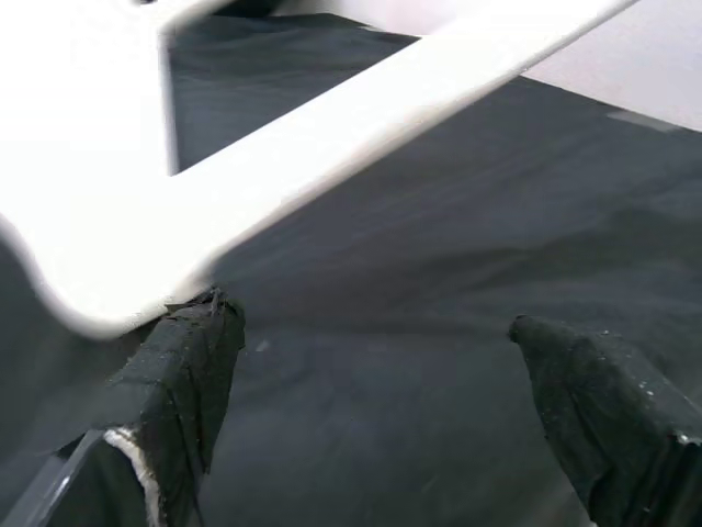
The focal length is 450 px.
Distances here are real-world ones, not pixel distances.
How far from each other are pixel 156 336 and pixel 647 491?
3.13 inches

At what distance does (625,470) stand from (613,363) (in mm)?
16

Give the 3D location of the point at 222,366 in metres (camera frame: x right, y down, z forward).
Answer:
(-0.026, 0.020, 0.088)

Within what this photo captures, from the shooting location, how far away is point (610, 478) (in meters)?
0.072

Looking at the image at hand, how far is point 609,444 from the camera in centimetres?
7.2

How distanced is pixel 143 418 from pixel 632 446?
0.072 m

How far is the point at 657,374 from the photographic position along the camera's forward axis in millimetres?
70

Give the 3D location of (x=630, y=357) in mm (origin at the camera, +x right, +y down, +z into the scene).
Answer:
(46, 16, 73)

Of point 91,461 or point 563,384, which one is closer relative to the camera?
point 91,461

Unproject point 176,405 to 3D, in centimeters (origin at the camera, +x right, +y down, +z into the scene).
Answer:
(-2.7, 2.2, 6.8)

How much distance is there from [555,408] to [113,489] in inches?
3.03

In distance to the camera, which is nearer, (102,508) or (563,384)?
(102,508)

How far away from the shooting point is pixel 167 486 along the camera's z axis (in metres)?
0.066

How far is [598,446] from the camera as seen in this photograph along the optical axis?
0.075m

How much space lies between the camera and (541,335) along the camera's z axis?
0.092m

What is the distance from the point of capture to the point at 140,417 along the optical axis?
0.061 metres

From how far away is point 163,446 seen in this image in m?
0.064

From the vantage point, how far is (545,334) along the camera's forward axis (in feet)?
0.296
